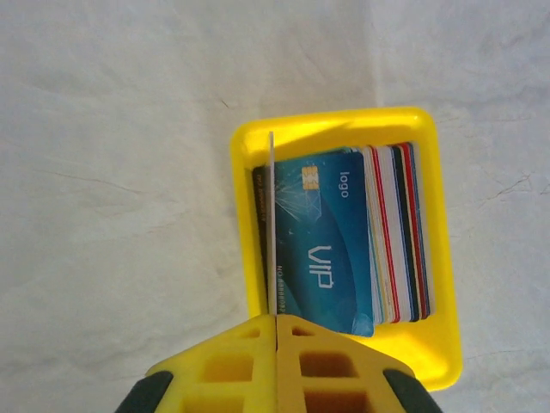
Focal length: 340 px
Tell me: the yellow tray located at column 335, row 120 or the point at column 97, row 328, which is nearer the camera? the yellow tray located at column 335, row 120
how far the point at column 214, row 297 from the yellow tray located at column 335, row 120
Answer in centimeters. approximately 11.1 centimeters
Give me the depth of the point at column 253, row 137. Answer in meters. approximately 0.149 meters
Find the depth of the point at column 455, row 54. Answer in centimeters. approximately 19.4 centimeters
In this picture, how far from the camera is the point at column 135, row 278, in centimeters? approximately 18.1 centimeters
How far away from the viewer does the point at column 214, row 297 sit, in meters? approximately 0.184 meters
